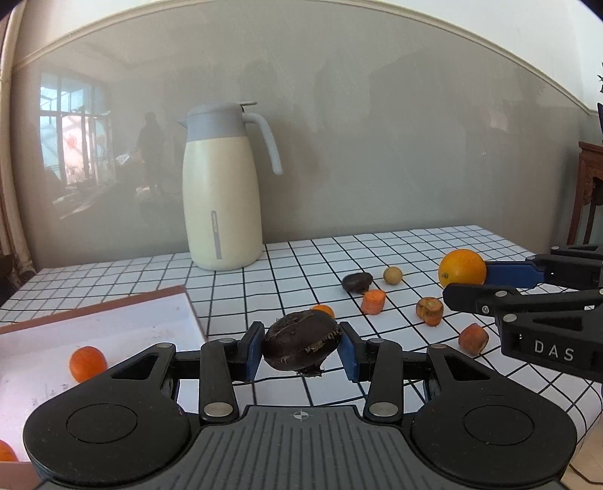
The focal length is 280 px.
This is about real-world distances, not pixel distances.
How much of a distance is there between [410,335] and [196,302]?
11.14 inches

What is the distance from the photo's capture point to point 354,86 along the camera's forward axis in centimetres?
51.0

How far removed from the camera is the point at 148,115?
451 mm

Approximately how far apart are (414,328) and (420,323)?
1.3 centimetres

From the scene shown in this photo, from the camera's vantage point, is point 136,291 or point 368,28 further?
point 368,28

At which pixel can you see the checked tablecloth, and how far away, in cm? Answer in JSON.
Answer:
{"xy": [286, 271], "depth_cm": 45.4}

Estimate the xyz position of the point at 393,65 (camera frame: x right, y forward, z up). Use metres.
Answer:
(0.208, 0.501, 0.440)

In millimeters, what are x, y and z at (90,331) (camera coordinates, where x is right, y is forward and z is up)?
(-260, 268, -87)

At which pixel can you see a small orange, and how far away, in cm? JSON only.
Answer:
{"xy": [88, 364], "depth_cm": 19.9}

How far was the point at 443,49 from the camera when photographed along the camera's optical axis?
19.51 inches

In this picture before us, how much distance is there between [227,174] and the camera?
1.329 ft

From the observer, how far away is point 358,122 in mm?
542

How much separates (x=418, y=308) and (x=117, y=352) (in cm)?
35.8

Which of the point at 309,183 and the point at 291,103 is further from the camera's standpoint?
the point at 309,183

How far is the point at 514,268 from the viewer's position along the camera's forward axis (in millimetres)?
154

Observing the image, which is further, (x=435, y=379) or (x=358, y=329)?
(x=358, y=329)

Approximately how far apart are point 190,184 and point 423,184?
0.522m

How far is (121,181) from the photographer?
0.487m

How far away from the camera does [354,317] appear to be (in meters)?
0.335

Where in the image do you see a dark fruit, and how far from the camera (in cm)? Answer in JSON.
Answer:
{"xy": [300, 345], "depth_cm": 12.2}

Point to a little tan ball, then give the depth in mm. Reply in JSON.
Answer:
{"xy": [393, 274], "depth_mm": 394}

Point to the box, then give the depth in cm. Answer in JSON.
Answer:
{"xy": [166, 298], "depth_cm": 31.3}
